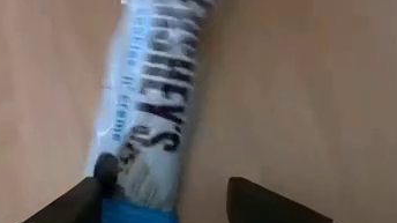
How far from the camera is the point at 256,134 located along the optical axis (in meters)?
0.12

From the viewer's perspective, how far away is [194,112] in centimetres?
11.9

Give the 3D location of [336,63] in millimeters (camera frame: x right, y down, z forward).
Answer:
(42, -15, 128)

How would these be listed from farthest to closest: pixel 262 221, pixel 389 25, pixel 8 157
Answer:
pixel 389 25
pixel 8 157
pixel 262 221

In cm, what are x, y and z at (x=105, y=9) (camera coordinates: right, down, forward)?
(-3.2, -3.5, 12.7)

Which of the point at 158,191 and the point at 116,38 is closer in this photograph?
the point at 158,191

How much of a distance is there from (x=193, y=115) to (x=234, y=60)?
2.3 centimetres

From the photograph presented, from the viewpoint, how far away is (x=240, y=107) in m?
0.12

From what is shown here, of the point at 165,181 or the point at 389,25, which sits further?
the point at 389,25

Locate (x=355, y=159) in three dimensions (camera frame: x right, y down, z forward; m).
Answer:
(0.046, 0.014, 0.120)

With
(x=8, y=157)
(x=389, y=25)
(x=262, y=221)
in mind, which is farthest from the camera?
(x=389, y=25)

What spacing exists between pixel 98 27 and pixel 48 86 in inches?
1.04

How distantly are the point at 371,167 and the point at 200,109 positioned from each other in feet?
0.17

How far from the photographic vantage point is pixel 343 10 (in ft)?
0.44

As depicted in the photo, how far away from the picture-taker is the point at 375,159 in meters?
0.12

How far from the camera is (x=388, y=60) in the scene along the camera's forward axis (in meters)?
0.13

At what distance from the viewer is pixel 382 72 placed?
0.420 feet

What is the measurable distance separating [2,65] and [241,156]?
0.276ft

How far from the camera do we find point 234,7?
0.13 meters

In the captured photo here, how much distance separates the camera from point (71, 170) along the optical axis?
11.1 centimetres

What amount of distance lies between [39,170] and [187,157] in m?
0.05

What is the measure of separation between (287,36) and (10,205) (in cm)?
10.3

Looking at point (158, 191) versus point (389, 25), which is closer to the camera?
point (158, 191)
